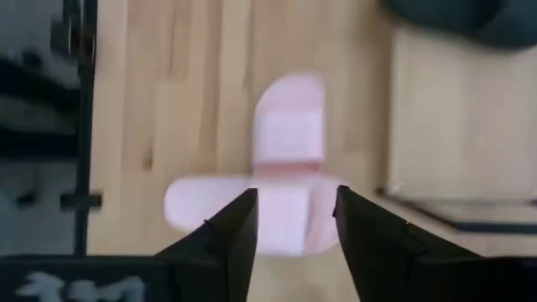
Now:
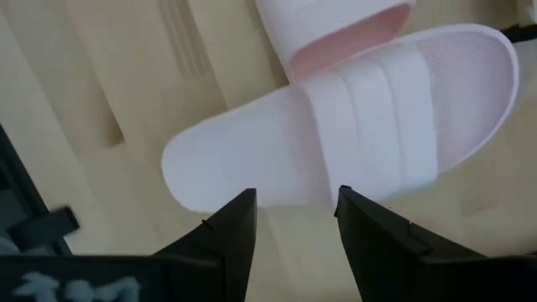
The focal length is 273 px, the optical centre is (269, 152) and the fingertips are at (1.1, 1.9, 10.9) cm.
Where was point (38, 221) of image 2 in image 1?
[79, 194]
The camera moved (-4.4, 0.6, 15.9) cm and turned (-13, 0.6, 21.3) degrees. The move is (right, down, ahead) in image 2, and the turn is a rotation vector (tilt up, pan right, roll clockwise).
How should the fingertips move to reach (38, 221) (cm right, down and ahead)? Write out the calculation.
Same point in image 1: (79, 194)
Lens distortion: small
Corrected for the turn = (79, 194) rotated by (13, -0.6, -21.3) degrees = (98, 198)
Shift in x = 98 - 38 = 60 px
Pixels from centre = 98 - 269 = -171 px
Depth = (focal length * move right - pixels from centre * move ahead) / shift = (273 * (-4.4) - (-171) * 15.9) / 60 = (-1201.2 - (-2718.9)) / 60 = 1517.7 / 60 = 25.3 cm
Right of the camera ~ -21.8 cm
Down from the camera ~ 6.4 cm
From the fingertips = (right, down, depth) - fingertips = (-21.8, 6.4, 25.3) - (1.1, 1.9, 10.9) = (-22.9, 4.5, 14.4) cm
Would closing now pinch that exact spot? no
